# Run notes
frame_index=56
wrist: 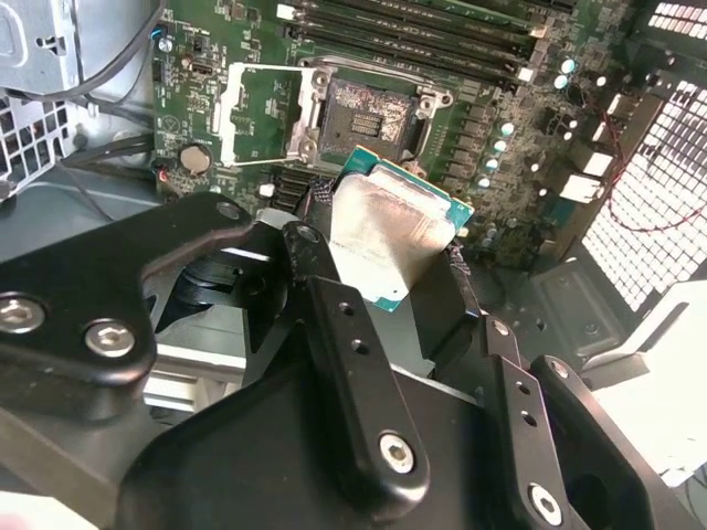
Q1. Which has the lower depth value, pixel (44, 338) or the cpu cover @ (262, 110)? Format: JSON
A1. {"estimate": "pixel (44, 338)"}

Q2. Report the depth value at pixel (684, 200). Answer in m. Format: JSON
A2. {"estimate_m": 0.227}

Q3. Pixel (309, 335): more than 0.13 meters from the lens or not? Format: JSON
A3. {"estimate": false}

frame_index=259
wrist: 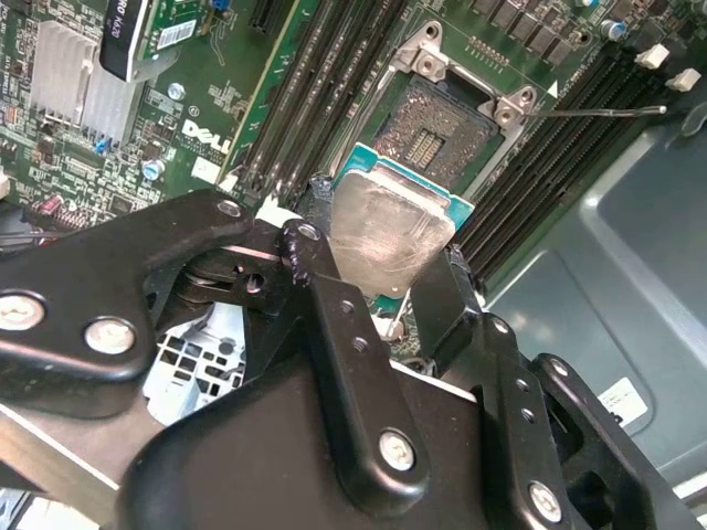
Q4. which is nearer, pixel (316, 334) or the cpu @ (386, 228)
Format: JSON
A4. {"estimate": "pixel (316, 334)"}

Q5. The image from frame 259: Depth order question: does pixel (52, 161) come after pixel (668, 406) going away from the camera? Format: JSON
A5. {"estimate": true}

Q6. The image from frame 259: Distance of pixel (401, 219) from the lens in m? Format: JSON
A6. {"estimate_m": 0.142}

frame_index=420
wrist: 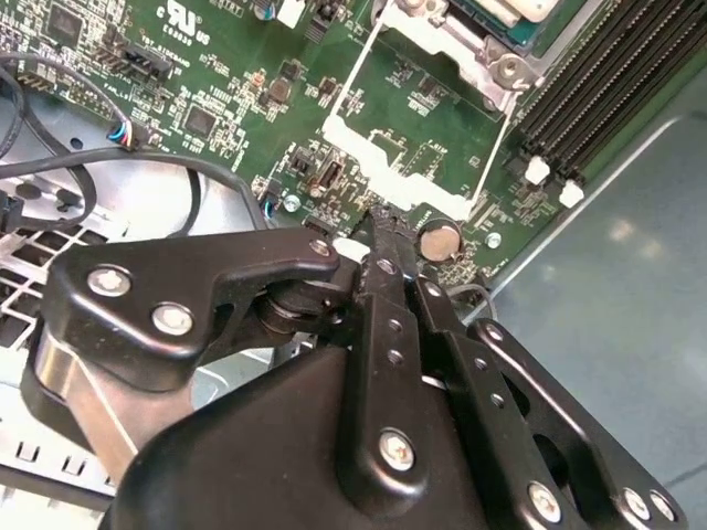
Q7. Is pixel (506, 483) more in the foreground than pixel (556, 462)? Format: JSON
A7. {"estimate": true}

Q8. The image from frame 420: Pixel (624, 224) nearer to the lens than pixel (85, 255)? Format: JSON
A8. {"estimate": false}

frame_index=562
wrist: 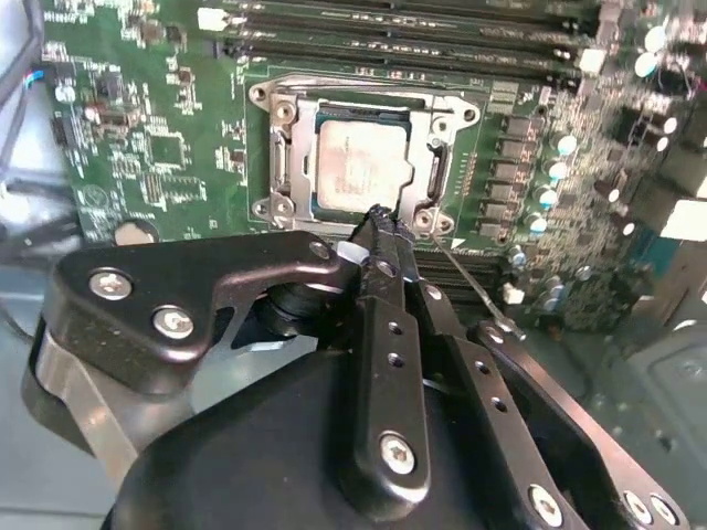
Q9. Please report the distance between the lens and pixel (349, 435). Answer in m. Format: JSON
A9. {"estimate_m": 0.064}

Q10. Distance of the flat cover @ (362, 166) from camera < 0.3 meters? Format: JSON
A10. {"estimate": true}

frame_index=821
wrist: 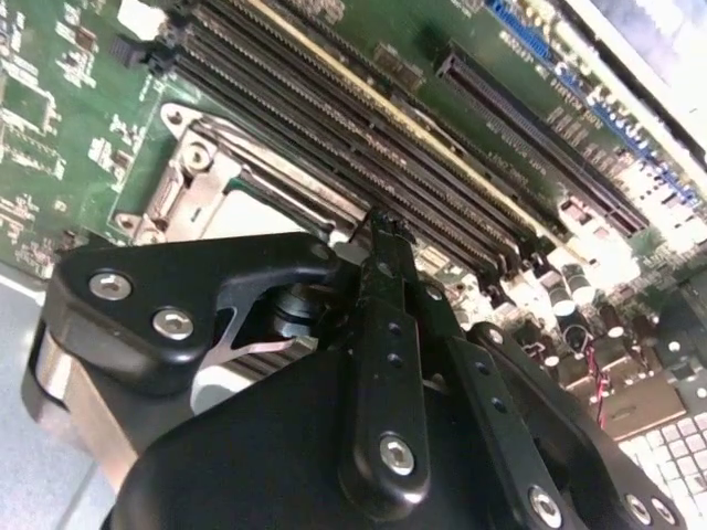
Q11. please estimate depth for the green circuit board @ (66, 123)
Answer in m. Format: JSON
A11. {"estimate_m": 0.153}

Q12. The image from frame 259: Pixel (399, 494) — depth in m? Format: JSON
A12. {"estimate_m": 0.057}

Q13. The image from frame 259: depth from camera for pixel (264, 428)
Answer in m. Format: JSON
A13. {"estimate_m": 0.062}

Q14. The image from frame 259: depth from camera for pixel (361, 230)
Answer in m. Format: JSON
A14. {"estimate_m": 0.145}

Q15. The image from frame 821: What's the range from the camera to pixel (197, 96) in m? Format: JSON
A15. {"estimate_m": 0.143}

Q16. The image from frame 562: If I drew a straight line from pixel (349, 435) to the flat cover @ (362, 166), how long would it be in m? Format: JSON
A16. {"estimate_m": 0.154}

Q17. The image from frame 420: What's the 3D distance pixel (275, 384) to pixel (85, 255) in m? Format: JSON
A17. {"estimate_m": 0.038}

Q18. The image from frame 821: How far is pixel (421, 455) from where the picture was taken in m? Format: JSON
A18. {"estimate_m": 0.064}

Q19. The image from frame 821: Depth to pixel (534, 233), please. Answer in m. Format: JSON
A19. {"estimate_m": 0.159}

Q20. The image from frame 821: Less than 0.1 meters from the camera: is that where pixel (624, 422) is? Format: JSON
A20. {"estimate": false}

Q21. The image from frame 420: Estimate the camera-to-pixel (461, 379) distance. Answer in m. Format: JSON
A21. {"estimate_m": 0.088}

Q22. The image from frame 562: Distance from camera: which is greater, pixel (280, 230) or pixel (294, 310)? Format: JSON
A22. {"estimate": "pixel (280, 230)"}

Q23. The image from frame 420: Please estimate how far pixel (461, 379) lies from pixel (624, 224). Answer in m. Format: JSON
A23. {"estimate_m": 0.132}

